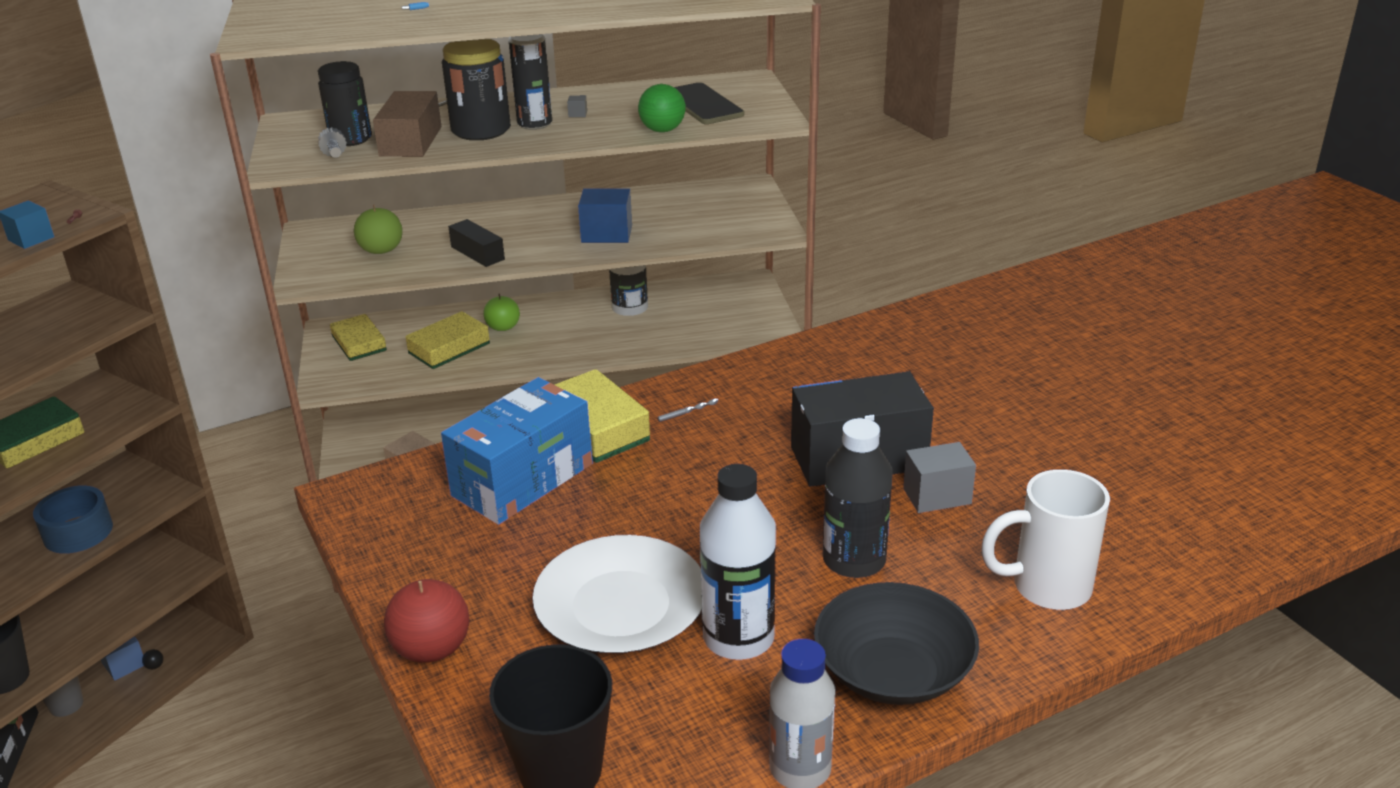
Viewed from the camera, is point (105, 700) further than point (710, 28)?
No

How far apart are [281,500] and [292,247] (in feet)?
1.910

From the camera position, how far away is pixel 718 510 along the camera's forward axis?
1000 millimetres

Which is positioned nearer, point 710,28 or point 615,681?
point 615,681

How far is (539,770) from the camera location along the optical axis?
0.915 m

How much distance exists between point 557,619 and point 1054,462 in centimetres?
50.9

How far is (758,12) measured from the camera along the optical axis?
182.0 centimetres

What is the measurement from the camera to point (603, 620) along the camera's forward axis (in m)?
1.094

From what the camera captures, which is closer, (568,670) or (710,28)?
(568,670)

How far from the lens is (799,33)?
4.598 m

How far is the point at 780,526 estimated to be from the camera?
119.8 centimetres

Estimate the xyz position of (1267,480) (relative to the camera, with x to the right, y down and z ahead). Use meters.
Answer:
(0.533, 0.081, 1.239)

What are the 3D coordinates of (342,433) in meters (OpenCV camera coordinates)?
(-0.615, 0.068, 2.267)

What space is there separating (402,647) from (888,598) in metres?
0.390

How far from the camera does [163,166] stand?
233.6 centimetres

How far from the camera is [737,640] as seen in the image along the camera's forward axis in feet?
3.434

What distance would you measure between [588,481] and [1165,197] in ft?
8.527
